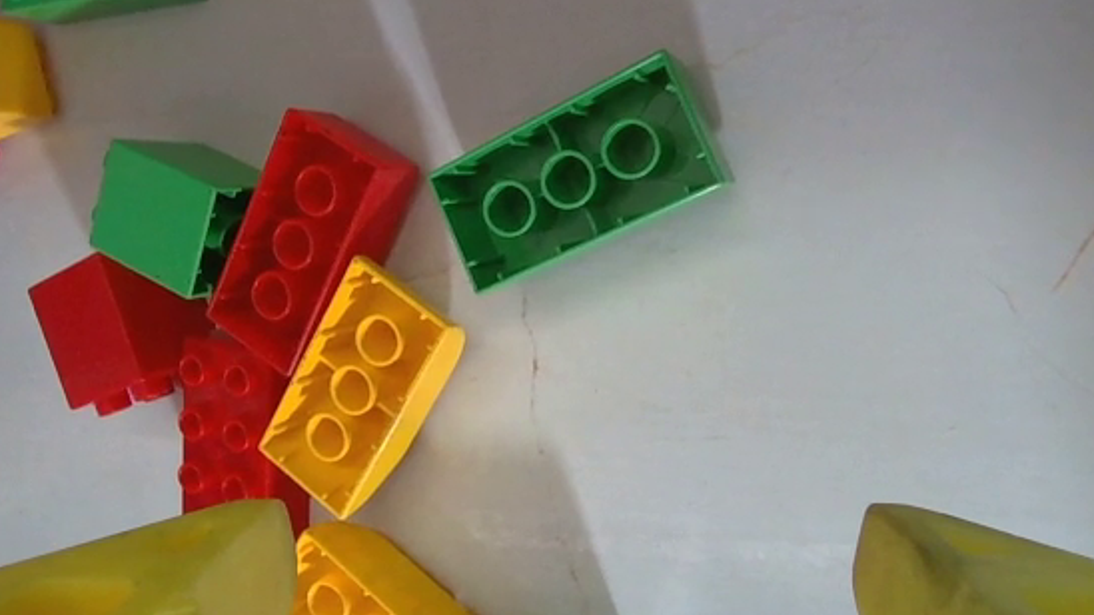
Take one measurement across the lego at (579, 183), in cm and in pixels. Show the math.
Actual span ~ 3.2 cm
Opposite edges: (547, 112), (604, 239)
Apparent span = sqrt((604 - 547)**2 + (239 - 112)**2) = 139 px
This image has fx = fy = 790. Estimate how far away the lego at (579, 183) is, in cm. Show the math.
Depth = focal length * actual span / apparent span = 790 * 3.2 / 139 = 18.2 cm
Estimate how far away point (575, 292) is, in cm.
20.2
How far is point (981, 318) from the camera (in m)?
0.17
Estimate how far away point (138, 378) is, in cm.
21.5
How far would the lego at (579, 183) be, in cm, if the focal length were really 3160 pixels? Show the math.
Depth = focal length * actual span / apparent span = 3160 * 3.2 / 139 = 72.7 cm
